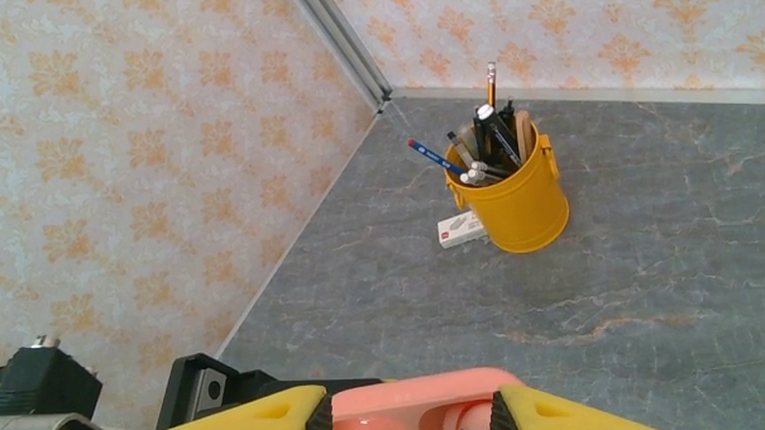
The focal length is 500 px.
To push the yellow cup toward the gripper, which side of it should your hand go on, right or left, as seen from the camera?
right
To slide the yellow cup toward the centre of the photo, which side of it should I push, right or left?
right
